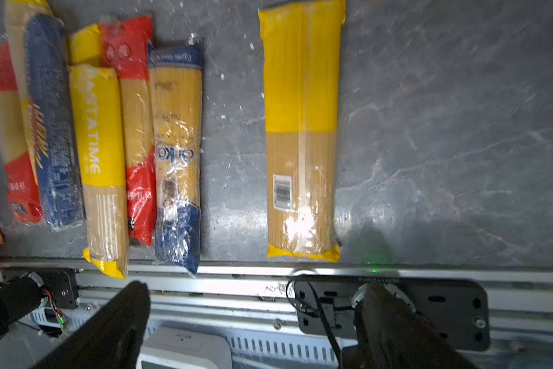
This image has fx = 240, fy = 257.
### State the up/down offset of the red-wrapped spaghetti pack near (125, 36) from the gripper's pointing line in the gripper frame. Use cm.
8.0 centimeters up

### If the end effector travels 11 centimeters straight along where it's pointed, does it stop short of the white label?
yes

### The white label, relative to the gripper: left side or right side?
right

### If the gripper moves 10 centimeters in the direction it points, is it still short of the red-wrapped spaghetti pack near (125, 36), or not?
yes

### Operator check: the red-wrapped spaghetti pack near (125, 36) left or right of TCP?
left

